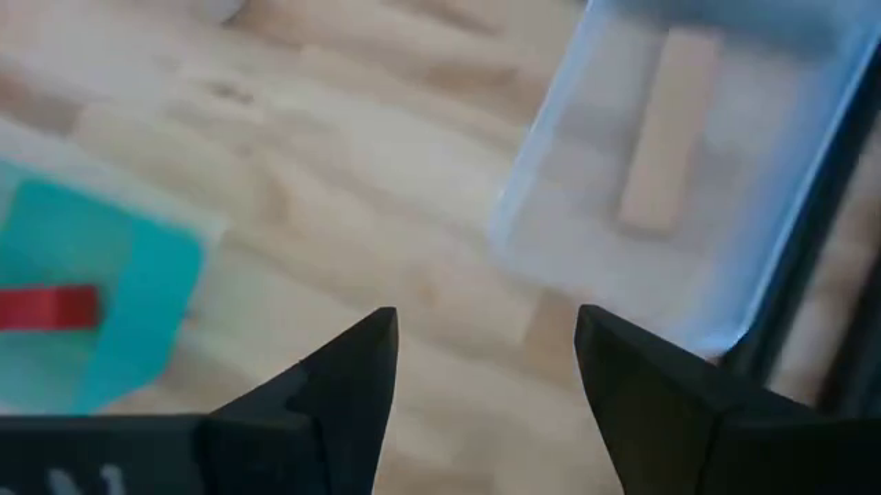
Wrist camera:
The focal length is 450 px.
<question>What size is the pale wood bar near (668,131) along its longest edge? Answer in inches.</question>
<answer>5.0 inches</answer>
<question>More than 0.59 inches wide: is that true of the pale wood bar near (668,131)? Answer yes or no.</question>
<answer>Yes</answer>
